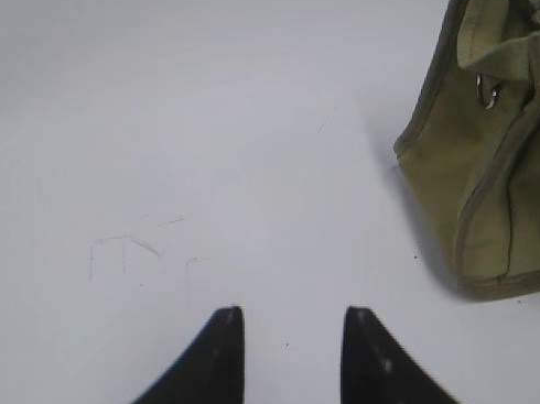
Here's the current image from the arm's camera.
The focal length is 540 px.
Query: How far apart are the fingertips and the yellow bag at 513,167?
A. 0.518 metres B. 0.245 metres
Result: B
